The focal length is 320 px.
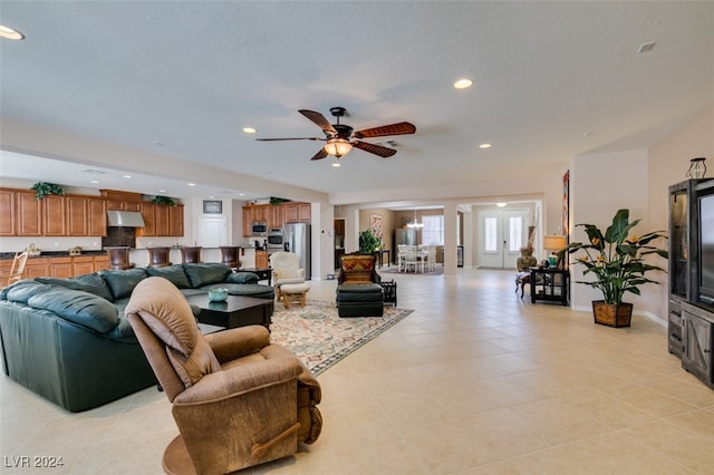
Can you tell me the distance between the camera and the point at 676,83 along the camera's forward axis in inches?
104

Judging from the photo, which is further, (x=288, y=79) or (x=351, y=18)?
(x=288, y=79)

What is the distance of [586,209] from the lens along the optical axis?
5055mm

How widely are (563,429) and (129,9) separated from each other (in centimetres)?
361

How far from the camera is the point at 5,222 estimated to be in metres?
6.51

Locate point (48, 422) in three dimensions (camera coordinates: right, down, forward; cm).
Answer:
(-211, 126, 218)

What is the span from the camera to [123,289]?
4.07 metres

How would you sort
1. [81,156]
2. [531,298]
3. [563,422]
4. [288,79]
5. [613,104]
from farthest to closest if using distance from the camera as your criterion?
[531,298] → [81,156] → [613,104] → [288,79] → [563,422]

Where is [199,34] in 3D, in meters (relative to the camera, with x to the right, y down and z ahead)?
(-0.98, -1.26, 1.98)

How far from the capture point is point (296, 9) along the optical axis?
1761 mm

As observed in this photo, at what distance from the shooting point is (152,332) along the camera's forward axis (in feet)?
5.08

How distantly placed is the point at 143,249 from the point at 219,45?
26.6 ft

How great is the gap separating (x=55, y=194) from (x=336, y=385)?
26.8 feet

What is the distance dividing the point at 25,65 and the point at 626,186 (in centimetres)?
699

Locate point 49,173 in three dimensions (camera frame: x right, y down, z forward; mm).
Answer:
(-5905, -1233, 6125)

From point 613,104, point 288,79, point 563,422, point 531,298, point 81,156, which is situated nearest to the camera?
point 563,422

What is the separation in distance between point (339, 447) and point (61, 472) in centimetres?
150

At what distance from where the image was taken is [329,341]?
379 cm

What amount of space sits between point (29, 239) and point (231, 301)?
644cm

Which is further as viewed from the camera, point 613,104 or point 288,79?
point 613,104

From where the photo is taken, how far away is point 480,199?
28.8ft

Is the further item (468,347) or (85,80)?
(468,347)

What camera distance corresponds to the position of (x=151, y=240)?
909 cm
